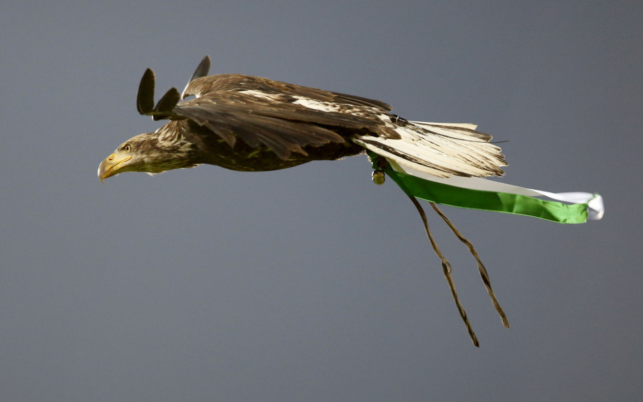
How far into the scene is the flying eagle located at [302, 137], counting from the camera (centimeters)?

151 cm

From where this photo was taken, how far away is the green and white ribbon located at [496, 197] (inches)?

67 in

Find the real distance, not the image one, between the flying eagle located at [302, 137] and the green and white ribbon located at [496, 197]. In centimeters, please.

40 cm

